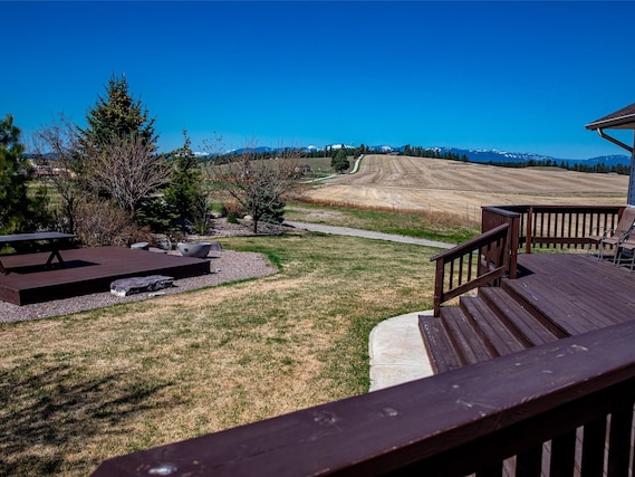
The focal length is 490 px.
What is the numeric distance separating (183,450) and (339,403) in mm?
267

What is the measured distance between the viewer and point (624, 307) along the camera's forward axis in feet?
17.7

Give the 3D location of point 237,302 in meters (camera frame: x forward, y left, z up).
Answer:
(8.79, 1.43, -1.13)

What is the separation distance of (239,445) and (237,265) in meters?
12.0

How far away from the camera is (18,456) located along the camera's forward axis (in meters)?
3.82

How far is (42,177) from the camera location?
594 inches

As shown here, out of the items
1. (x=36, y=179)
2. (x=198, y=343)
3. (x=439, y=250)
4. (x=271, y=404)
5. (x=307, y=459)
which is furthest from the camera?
(x=439, y=250)

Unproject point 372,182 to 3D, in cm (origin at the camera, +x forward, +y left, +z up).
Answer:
(6387, -705, 720)

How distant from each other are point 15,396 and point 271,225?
1800 centimetres

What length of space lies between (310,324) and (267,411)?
9.34 ft

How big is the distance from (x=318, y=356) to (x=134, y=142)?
48.1 feet

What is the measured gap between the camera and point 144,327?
724 cm

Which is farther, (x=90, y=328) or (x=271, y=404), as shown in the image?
(x=90, y=328)

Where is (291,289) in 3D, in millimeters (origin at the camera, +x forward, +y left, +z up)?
(9777, 509, -1016)

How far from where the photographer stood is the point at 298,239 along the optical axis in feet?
62.1

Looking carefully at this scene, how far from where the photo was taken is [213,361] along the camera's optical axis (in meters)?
5.96

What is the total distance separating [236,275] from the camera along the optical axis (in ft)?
37.1

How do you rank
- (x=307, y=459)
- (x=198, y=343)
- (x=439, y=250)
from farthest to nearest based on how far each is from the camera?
(x=439, y=250) → (x=198, y=343) → (x=307, y=459)

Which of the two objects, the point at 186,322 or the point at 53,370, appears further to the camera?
the point at 186,322

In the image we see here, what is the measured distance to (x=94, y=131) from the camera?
19913mm

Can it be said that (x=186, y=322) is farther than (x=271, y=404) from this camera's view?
Yes

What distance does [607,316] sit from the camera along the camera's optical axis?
16.5 ft

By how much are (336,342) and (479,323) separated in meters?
1.88
